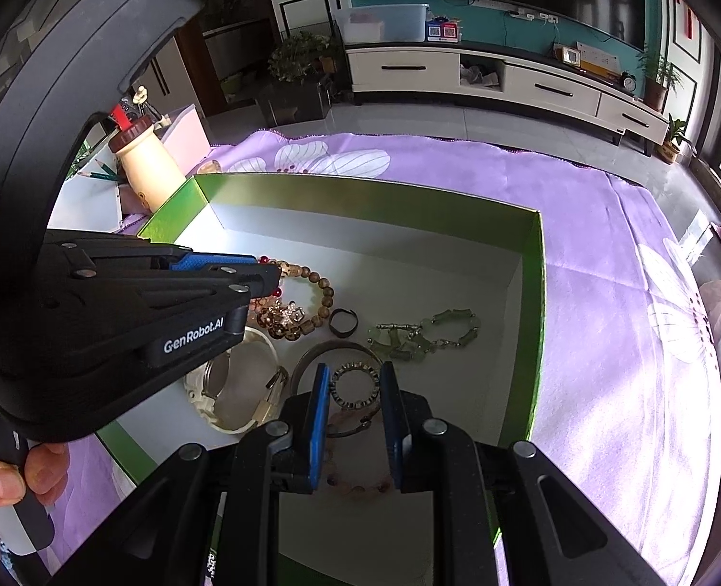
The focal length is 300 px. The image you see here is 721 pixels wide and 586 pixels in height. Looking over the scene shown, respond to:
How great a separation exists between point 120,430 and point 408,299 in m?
0.222

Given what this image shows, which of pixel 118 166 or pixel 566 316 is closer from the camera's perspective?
pixel 566 316

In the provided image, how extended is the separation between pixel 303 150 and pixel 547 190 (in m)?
0.306

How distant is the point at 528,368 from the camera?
0.104 m

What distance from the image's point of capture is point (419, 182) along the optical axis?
0.932 feet

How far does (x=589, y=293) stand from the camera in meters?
0.186

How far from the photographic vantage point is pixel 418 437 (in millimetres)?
76

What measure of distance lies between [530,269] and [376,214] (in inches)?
4.07

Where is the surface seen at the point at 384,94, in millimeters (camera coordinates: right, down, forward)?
(142, -1144, 1420)

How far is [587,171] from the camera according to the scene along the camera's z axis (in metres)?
0.278

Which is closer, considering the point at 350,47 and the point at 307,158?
the point at 307,158

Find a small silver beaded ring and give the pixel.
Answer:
[354,369]

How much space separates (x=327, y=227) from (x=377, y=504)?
0.628 feet

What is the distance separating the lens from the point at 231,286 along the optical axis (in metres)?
0.093

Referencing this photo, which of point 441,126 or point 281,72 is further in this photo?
point 281,72

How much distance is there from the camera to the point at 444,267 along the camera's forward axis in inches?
8.11

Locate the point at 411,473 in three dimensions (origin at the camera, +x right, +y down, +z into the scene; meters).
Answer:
(0.014, 0.047, 0.066)

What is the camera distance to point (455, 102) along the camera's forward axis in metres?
1.356

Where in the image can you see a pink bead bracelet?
(348, 488)
